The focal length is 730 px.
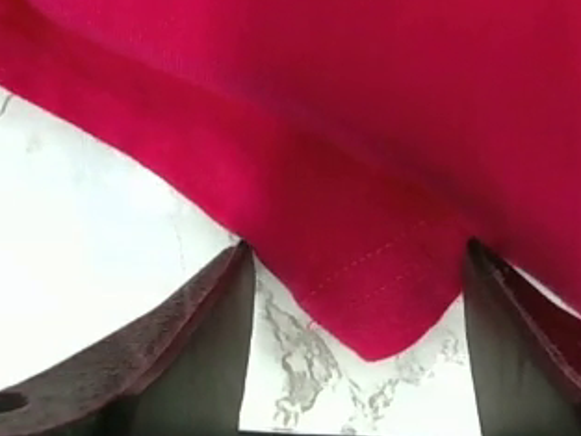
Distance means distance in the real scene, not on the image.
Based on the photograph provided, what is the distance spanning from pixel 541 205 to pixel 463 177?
0.63 inches

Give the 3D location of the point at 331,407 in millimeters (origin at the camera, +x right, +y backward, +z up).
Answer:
(10, -171, -43)

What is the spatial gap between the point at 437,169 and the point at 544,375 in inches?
2.32

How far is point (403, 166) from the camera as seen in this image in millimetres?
136

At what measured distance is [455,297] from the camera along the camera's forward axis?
14.9 centimetres

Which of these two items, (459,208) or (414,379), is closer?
(459,208)

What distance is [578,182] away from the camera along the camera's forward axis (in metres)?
0.131

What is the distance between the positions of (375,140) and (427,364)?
0.057m

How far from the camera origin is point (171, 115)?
141 mm

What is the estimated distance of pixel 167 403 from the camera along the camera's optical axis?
8.8 cm

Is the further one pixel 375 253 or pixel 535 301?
pixel 375 253

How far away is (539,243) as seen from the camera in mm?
138

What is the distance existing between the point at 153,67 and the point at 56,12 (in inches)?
0.75

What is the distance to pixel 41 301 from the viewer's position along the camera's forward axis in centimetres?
16.7

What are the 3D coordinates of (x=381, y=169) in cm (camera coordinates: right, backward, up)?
(1.8, -13.7, 0.9)

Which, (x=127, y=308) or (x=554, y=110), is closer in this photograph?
(x=554, y=110)

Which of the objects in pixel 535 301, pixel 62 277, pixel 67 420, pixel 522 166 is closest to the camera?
pixel 67 420

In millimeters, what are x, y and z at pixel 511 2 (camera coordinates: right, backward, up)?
(38, -120, 37)

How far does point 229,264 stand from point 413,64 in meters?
0.049

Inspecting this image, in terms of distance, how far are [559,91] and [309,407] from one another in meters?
0.092

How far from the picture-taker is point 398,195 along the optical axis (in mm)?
140

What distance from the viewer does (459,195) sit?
5.39 inches

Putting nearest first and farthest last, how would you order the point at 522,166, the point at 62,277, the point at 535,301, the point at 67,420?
the point at 67,420 → the point at 535,301 → the point at 522,166 → the point at 62,277
